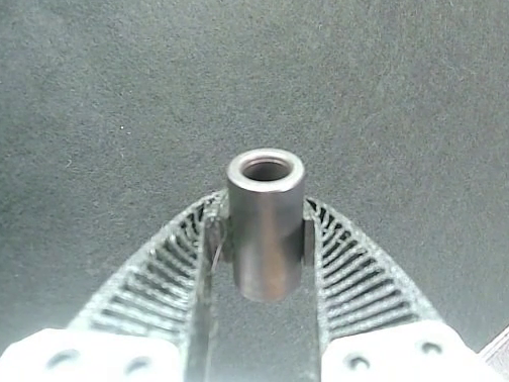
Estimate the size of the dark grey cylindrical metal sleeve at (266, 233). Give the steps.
Physical size ≈ 4.1 cm
Edges: (266, 149), (266, 300)
Size in pixels = 300 − 149 = 151 px
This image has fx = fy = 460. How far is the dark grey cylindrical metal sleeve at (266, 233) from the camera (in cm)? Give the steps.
Depth = focal length × physical size / size in pixels = 460 × 4.1 / 151 = 12.5 cm
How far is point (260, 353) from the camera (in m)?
0.221
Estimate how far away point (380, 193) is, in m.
0.274
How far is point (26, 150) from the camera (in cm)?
21.0
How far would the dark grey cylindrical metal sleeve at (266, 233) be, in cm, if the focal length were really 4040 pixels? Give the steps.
Depth = focal length × physical size / size in pixels = 4040 × 4.1 / 151 = 109.7 cm
